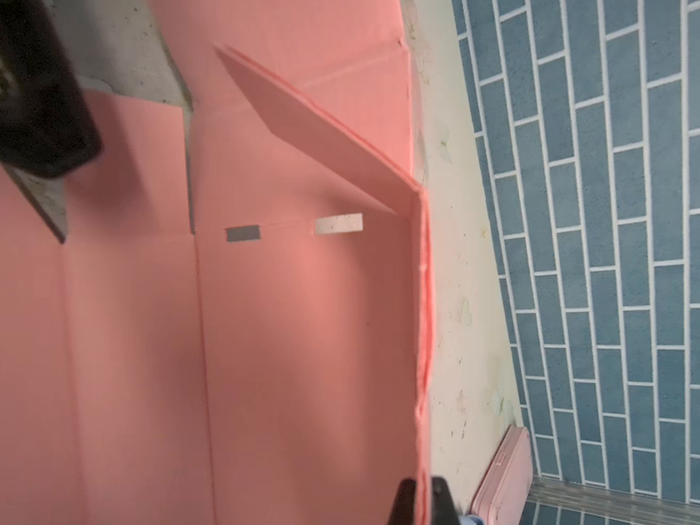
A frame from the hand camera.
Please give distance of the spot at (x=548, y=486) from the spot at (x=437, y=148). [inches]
~26 inches
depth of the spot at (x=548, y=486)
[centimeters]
~63 centimeters
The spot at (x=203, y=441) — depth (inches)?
~6 inches
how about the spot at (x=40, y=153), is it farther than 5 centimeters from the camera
Yep
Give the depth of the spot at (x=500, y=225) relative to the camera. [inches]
~22 inches
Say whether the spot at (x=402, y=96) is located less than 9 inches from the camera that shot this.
Yep
